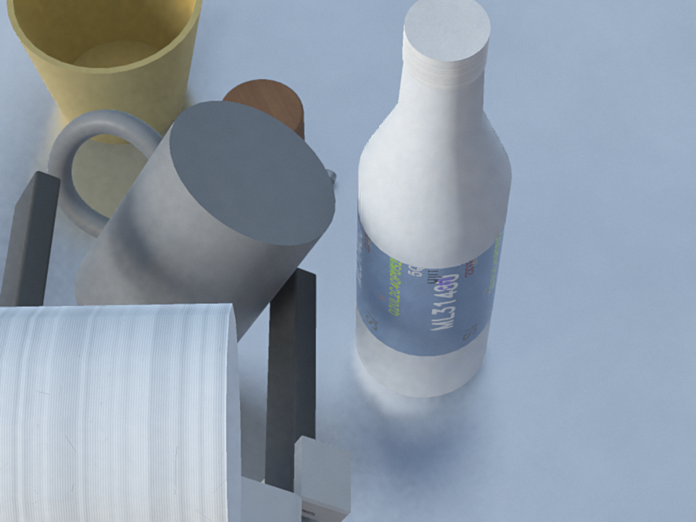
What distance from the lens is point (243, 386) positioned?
822 millimetres

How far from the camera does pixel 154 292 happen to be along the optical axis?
71.6cm

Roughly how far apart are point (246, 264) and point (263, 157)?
0.048m

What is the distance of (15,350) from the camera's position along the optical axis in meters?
0.421

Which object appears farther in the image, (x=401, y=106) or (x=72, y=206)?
(x=72, y=206)

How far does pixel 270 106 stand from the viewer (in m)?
0.843

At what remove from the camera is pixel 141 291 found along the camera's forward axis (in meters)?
0.719

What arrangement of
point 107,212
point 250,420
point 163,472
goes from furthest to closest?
point 107,212 > point 250,420 > point 163,472

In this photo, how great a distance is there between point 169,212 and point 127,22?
235 millimetres

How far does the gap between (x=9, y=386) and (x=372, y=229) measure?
0.318m

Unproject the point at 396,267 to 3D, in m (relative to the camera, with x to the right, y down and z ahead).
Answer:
(0.019, 0.002, 0.727)

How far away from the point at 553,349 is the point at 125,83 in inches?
8.98

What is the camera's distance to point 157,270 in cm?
71.0

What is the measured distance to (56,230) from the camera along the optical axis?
863 millimetres

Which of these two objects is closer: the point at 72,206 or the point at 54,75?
the point at 72,206

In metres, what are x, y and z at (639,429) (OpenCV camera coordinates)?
(0.129, 0.075, 0.812)

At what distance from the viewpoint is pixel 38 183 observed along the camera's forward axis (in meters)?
0.698
